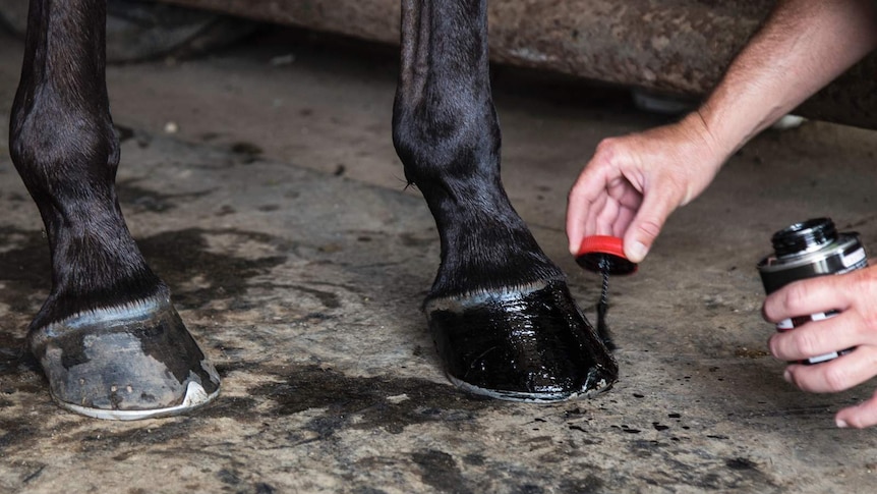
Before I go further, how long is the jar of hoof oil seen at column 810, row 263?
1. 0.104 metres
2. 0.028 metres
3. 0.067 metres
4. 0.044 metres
1

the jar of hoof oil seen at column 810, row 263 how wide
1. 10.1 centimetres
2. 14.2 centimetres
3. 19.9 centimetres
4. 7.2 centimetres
4

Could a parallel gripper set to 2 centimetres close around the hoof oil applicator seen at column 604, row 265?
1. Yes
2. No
2

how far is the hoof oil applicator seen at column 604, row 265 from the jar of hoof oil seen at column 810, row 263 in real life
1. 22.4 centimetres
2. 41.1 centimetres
1

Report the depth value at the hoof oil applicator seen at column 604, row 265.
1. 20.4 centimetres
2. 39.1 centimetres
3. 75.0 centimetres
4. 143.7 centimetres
4

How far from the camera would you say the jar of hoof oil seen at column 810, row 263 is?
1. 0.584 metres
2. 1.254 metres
2

